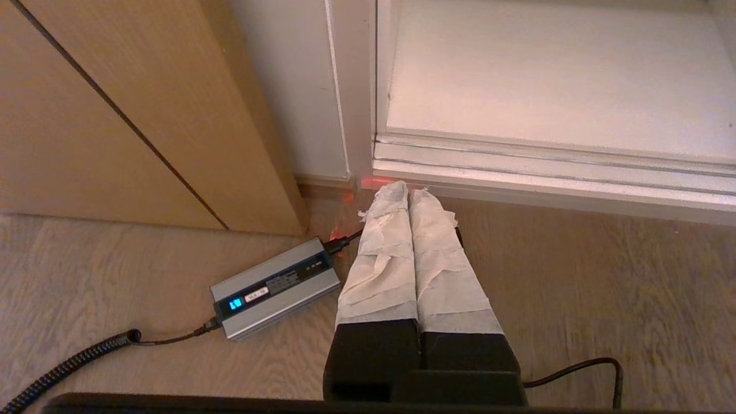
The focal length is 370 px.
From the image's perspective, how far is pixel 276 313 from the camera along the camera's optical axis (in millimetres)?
672

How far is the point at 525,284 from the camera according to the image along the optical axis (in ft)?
2.386

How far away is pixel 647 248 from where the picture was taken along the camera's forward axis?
0.759m

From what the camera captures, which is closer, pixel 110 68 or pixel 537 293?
pixel 110 68

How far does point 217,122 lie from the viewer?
428mm

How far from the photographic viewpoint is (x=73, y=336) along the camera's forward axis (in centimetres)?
70.4

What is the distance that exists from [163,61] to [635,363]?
0.855m

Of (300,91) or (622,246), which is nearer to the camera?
(300,91)

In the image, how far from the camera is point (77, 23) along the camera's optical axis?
1.042 ft

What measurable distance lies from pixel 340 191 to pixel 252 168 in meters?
0.291

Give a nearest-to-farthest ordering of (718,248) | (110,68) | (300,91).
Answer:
1. (110,68)
2. (300,91)
3. (718,248)

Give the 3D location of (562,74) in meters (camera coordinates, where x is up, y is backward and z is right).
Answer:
(0.312, -0.860, 0.453)

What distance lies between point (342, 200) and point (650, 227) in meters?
0.656

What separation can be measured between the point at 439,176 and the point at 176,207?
0.505 m

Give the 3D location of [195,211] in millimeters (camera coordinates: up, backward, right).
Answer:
(-5, -681, -314)

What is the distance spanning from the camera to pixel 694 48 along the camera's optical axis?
34.98 inches

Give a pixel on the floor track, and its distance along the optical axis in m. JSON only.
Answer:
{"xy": [517, 167], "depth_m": 0.771}

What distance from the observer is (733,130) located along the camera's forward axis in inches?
31.08
